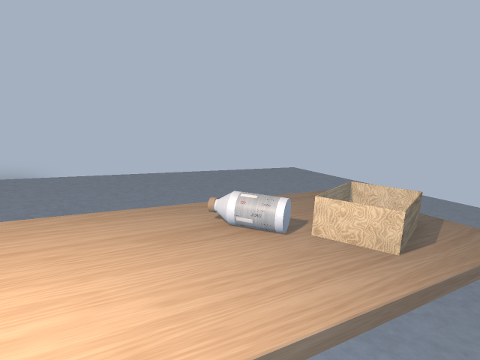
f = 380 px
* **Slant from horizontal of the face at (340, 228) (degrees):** 90 degrees
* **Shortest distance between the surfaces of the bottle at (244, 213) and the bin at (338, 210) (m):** 0.047 m
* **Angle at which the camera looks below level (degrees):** 10 degrees
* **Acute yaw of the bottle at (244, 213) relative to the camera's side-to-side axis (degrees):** 20 degrees
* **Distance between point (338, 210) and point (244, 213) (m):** 0.171 m
